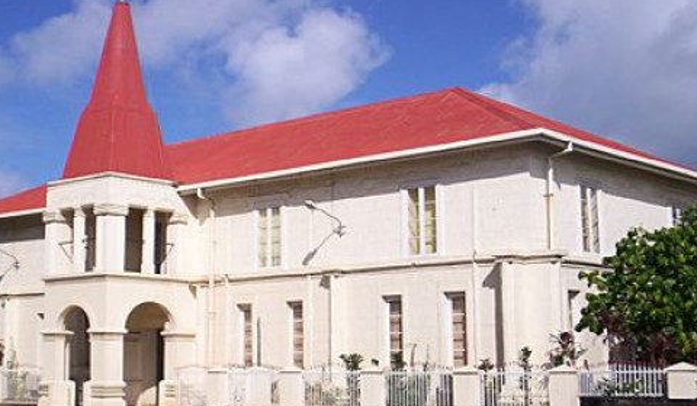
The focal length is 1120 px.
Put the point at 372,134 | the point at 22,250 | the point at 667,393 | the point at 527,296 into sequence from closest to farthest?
the point at 667,393 → the point at 527,296 → the point at 372,134 → the point at 22,250

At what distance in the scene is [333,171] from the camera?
29.0 meters

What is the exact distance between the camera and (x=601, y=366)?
26.5 m

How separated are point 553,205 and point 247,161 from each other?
10.1 metres

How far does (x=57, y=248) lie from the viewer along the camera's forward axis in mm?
32142

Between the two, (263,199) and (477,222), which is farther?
(263,199)

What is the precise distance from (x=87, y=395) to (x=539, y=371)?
43.2ft

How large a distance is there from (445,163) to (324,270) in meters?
4.34

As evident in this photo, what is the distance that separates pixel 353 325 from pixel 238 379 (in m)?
3.23

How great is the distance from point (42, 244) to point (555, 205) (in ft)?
58.7

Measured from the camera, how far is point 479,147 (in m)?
26.0

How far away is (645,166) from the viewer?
2869 centimetres

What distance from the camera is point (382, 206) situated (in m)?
28.2

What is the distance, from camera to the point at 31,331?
118 feet

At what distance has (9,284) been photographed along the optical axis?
37.3m

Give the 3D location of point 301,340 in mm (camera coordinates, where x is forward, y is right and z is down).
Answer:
(29706, -1255, 3647)

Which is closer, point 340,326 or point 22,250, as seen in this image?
point 340,326

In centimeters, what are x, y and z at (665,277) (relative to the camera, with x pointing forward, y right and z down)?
(2341, 662, 156)

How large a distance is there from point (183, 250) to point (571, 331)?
11.8 metres

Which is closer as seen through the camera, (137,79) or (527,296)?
(527,296)

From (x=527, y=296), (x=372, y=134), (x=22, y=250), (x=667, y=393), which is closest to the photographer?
(x=667, y=393)

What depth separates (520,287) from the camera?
2522 cm

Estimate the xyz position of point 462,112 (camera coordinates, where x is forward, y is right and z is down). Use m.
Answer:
(28.88, 2.95, -2.35)
